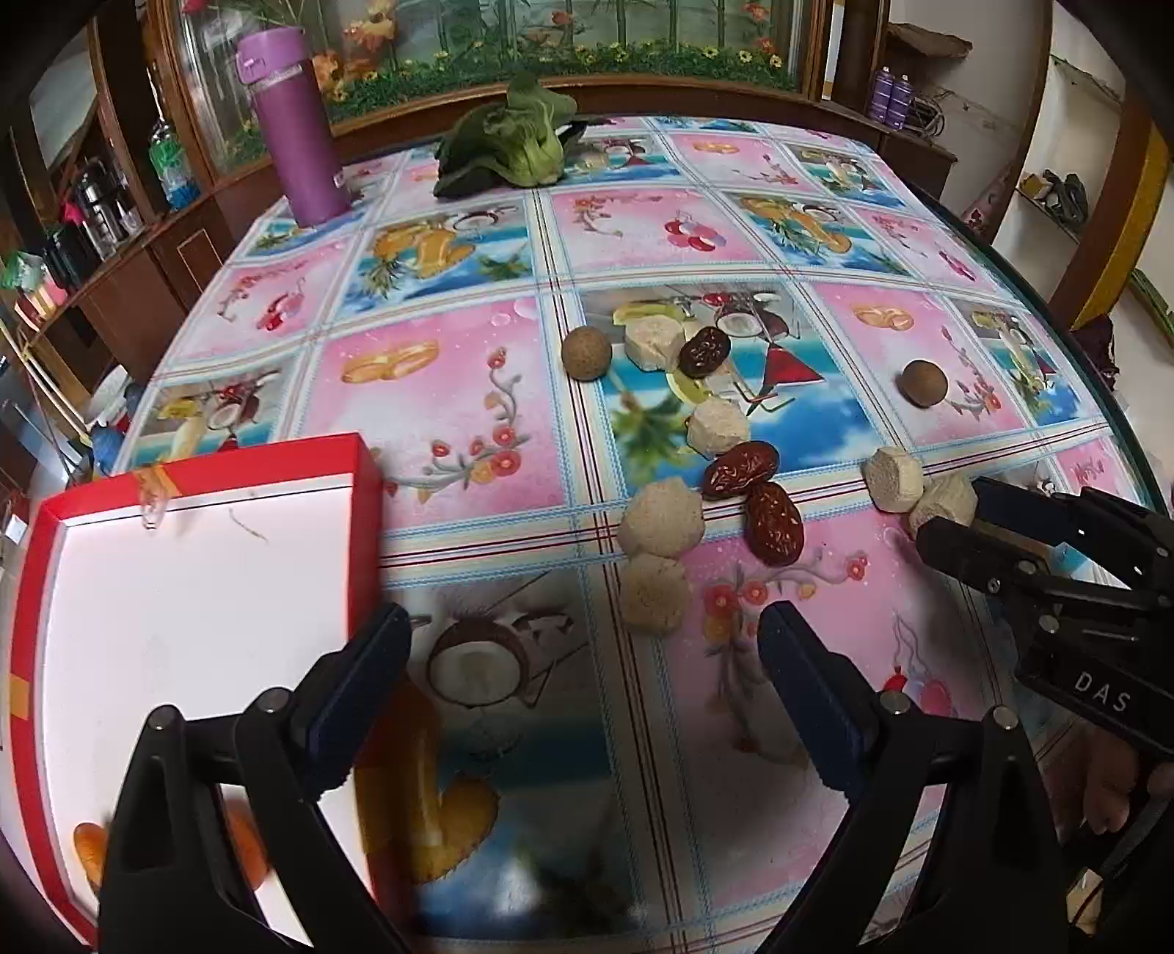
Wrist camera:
**To get the pale tan round chunk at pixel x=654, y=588 to the small brown round fruit at pixel x=585, y=349, which way does it have to go in the frame: down or up?**
up

**Is the measured width of the pale tan round chunk below 3.4 centimeters?**
yep

**I'm curious, is the small brown round fruit at pixel x=585, y=349 narrower than 0.87 centimeters?**
nope

